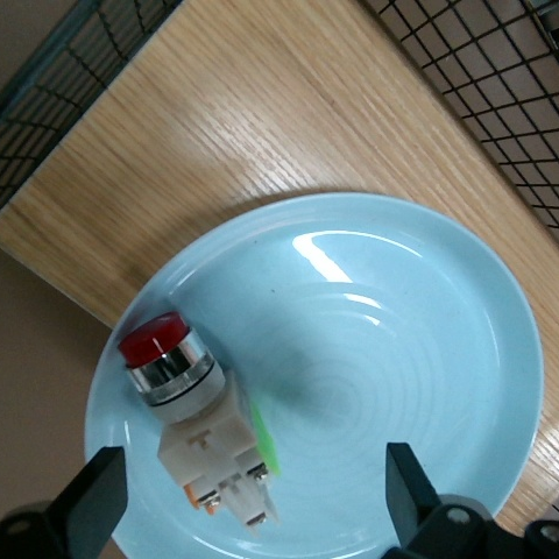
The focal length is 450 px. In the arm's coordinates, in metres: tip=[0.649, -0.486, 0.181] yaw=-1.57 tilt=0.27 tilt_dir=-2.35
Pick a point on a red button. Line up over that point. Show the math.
Red button: pixel (196, 414)
Going straight down, the gripper lands at: (258, 455)
Offset right in the image ≈ -0.020 m
Offset up in the image ≈ 0.022 m
Image right, in the arm's axes = (cos(yaw), sin(yaw)) = (cos(-1.57), sin(-1.57)) = (0.001, -1.000)
Image up, in the arm's axes = (-sin(yaw), cos(yaw)) = (1.000, 0.001)
Move = offset right × image right + offset up × image up = -0.020 × (0.001, -1.000) + 0.022 × (1.000, 0.001) = (0.022, 0.020) m
Goal = tip + move = (0.649, -0.486) + (0.022, 0.020) = (0.671, -0.466) m
Distance to move = √(0.022² + 0.020²) = 0.030 m
Lined up to begin with (within 0.02 m)? 0.030 ≥ 0.02, so no
